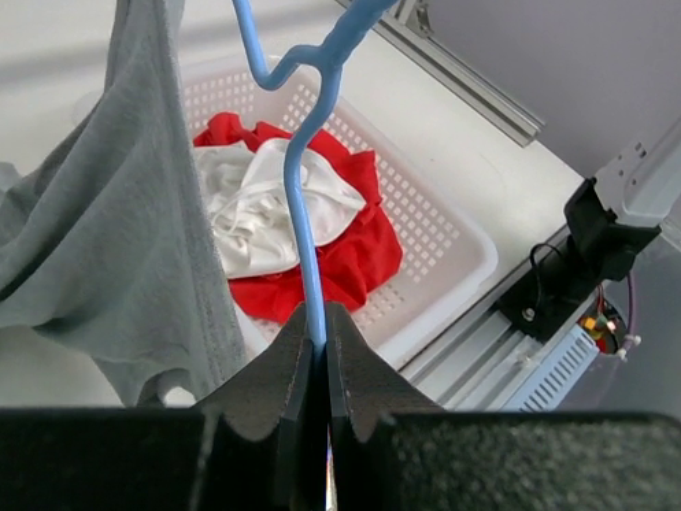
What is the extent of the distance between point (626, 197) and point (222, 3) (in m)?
0.651

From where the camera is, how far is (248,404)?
7.8 centimetres

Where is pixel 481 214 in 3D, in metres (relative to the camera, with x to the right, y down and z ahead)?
(0.185, -0.054, 0.710)

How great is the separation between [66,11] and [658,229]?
0.761 metres

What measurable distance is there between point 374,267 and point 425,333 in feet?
0.434

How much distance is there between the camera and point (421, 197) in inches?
21.47

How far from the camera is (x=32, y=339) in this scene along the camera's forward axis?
43.1 centimetres

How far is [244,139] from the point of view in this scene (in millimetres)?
519

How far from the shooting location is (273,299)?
503mm

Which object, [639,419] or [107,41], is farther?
[107,41]

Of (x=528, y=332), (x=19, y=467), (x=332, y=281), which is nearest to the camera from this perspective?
(x=19, y=467)

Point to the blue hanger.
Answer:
(293, 176)

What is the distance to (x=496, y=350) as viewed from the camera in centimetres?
57.5

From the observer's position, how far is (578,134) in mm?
864

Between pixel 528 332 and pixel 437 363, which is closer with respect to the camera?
pixel 437 363

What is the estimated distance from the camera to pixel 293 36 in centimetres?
83.5

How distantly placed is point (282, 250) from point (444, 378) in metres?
0.209

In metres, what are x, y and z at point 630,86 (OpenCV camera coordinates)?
(0.423, -0.246, 0.784)
